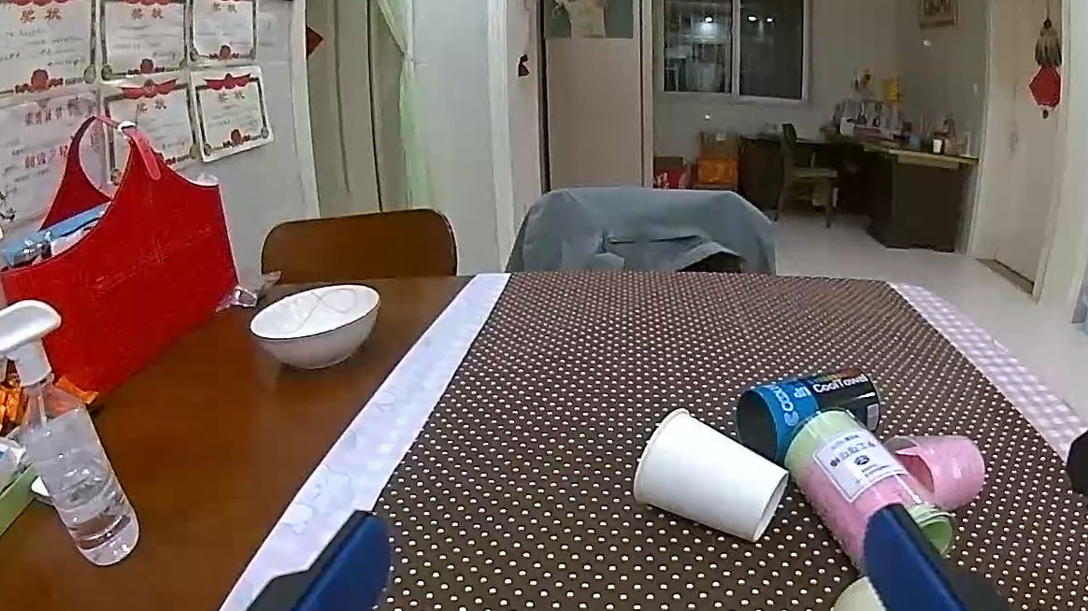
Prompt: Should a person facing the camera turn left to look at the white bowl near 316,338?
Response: No.

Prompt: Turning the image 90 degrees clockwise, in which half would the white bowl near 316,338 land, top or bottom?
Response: Top.

